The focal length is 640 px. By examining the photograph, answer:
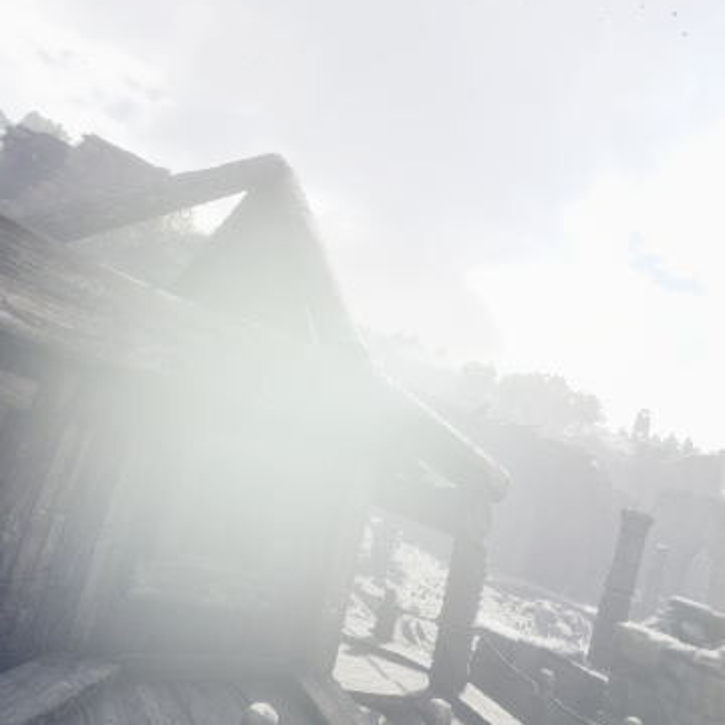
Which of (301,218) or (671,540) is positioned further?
(671,540)

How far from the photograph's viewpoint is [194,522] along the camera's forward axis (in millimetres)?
8928

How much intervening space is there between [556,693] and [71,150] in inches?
1017

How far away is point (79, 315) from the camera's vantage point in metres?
5.36

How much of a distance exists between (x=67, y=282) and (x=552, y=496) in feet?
102

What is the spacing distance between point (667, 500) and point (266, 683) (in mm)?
37103

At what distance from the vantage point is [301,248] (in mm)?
8347

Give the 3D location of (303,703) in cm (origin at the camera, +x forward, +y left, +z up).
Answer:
(592, 47, -300)

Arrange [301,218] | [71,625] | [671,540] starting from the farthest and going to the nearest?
1. [671,540]
2. [301,218]
3. [71,625]

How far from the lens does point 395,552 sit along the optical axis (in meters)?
20.4

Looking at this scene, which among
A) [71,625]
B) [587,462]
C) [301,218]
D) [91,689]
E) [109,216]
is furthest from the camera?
[587,462]

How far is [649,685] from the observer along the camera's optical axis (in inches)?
281

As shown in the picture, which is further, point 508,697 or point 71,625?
point 508,697

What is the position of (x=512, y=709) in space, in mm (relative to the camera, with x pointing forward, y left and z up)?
(8893, -2136, -4841)

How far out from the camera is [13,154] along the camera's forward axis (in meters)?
29.2

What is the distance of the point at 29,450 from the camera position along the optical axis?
17.4 ft

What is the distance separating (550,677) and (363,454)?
3.03 meters

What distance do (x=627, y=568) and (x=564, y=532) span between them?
2165cm

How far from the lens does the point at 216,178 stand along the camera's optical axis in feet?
31.0

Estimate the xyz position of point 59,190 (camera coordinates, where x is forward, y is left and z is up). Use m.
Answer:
(26.52, 11.19, 6.57)

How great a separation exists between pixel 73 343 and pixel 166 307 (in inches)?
29.6

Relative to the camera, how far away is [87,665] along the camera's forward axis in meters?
5.16

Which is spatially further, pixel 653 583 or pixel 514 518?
pixel 514 518
